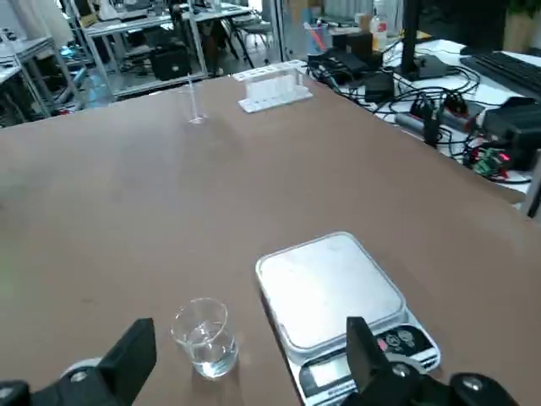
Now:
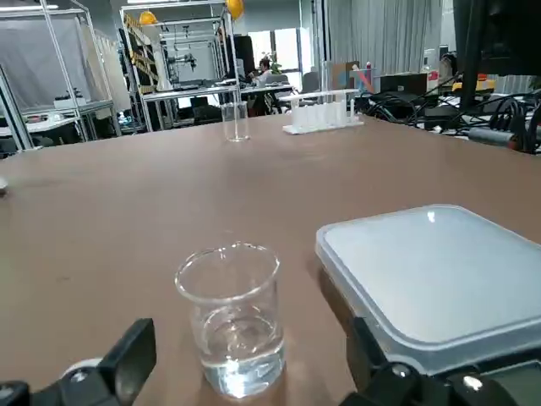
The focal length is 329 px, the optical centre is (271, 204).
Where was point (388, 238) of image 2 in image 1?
[300, 268]
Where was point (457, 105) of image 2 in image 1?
[398, 67]
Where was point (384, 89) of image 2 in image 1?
[334, 47]
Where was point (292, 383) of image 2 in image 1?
[243, 367]
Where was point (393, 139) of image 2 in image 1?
[334, 122]
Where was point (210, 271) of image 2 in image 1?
[190, 313]
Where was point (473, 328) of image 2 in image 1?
[329, 337]
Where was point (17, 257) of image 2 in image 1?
[42, 281]
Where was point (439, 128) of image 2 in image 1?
[374, 105]
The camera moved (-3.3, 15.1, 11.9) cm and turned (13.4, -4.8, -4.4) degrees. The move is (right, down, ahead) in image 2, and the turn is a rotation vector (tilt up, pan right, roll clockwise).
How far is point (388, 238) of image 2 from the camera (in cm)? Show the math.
In image 1: (300, 268)
Lens distortion: small
Corrected for the turn = (300, 268) rotated by (-13.4, 4.8, 4.4) degrees = (323, 358)
Parallax in y = 358 - 238 = 120 px
Pixels from centre = 358 - 204 = 154 px
Depth = (focal length * move down - pixels from centre * move ahead) / parallax = (329 * 15.1 - 154 * 11.9) / 120 = (4967.9 - 1832.6) / 120 = 3135.3 / 120 = 26.1 cm
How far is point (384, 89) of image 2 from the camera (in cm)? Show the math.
In image 1: (334, 47)
Lens distortion: small
Corrected for the turn = (334, 47) rotated by (-13.4, 4.8, 4.4) degrees = (366, 137)
Parallax in y = 137 - 89 = 48 px
Pixels from centre = 137 - 204 = -67 px
Depth = (focal length * move down - pixels from centre * move ahead) / parallax = (329 * 15.1 - (-67) * 11.9) / 48 = (4967.9 - (-797.3)) / 48 = 5765.2 / 48 = 120.1 cm
